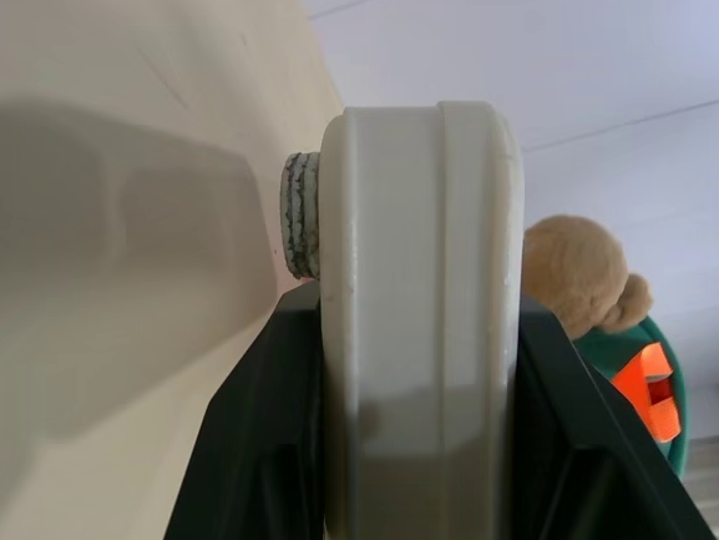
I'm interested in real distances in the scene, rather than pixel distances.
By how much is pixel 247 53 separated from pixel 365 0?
0.703ft

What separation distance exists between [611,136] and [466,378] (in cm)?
62.4

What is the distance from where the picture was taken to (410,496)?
66mm

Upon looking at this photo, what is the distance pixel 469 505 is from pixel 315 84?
41.6 cm

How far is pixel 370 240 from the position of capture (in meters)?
0.07

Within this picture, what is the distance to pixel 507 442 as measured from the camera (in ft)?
0.22

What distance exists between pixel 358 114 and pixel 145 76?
0.451 feet

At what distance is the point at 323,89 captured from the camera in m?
0.45

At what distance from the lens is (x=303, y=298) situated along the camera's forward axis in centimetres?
8.5

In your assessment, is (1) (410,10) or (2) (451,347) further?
(1) (410,10)

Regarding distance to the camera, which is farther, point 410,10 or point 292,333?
point 410,10

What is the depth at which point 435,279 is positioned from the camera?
0.214ft

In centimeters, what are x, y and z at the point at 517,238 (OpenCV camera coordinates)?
(2.1, -0.4, 6.6)

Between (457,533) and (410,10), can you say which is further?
(410,10)

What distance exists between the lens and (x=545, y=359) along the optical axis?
0.216 ft

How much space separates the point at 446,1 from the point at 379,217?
0.45 m

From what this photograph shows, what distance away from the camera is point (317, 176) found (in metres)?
0.08

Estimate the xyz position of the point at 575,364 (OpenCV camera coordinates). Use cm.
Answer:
(2.9, 1.3, 6.6)

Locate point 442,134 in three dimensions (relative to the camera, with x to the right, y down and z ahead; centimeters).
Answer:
(1.1, -1.9, 6.7)

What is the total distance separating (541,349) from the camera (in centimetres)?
6.8
